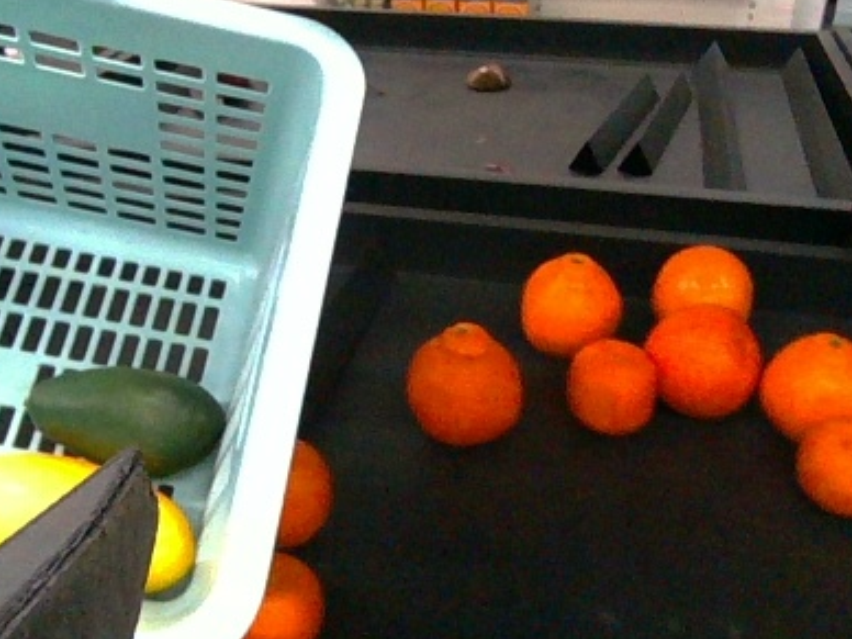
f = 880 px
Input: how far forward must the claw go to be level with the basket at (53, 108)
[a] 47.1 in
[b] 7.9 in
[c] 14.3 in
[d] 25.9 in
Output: c
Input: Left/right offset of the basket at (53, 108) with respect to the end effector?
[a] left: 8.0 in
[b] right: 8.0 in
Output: a
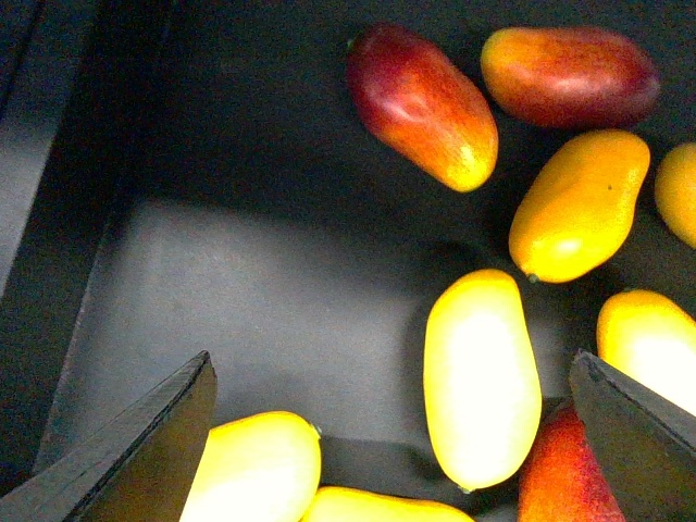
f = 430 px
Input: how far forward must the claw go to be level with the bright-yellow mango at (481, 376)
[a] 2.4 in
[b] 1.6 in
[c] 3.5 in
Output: c
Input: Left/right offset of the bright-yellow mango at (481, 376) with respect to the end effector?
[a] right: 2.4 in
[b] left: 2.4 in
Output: a
